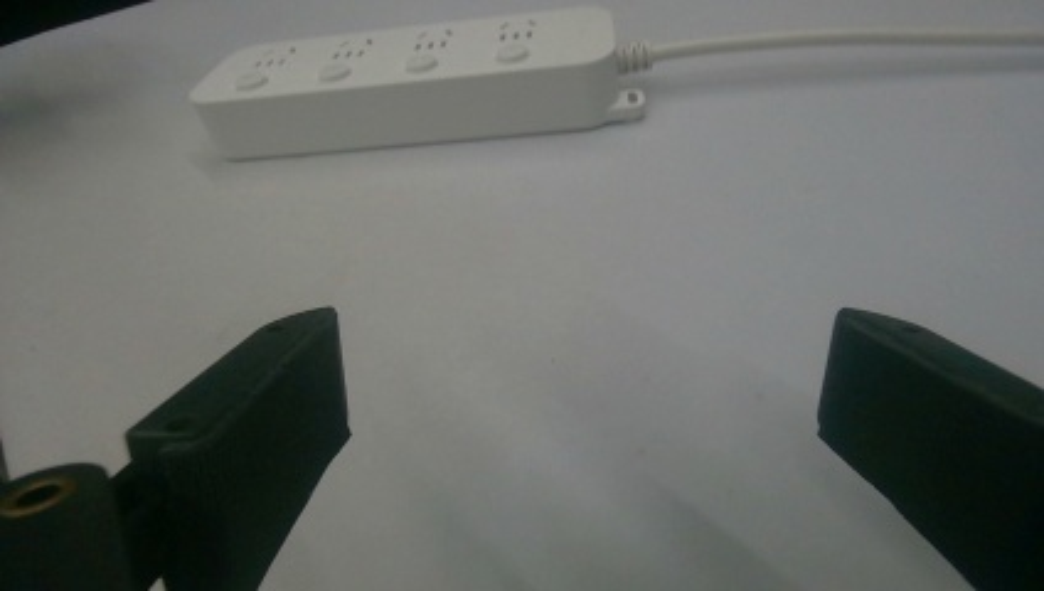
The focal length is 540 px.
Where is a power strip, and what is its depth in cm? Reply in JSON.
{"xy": [508, 75], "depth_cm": 22.7}
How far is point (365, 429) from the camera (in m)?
0.148
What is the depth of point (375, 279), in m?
0.192
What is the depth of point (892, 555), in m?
0.111
